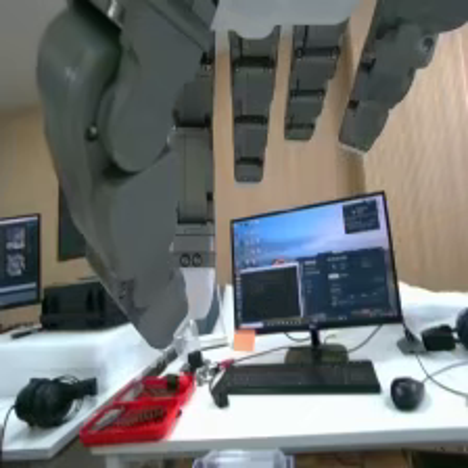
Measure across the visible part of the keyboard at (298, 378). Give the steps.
True span ≈ 42.4 cm
Opposite edges: (222, 378), (377, 378)
Span in pixels = 377 − 222 = 155 px
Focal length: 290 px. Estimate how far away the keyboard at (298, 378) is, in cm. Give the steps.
Distance from the camera = focal length × true span ÷ span in pixels = 290 × 42.4 ÷ 155 = 79.3 cm
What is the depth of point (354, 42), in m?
2.549
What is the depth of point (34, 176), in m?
2.999
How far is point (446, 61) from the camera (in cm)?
229.2
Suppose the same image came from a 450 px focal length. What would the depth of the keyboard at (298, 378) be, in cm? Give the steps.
Distance from the camera = focal length × true span ÷ span in pixels = 450 × 42.4 ÷ 155 = 123.1 cm
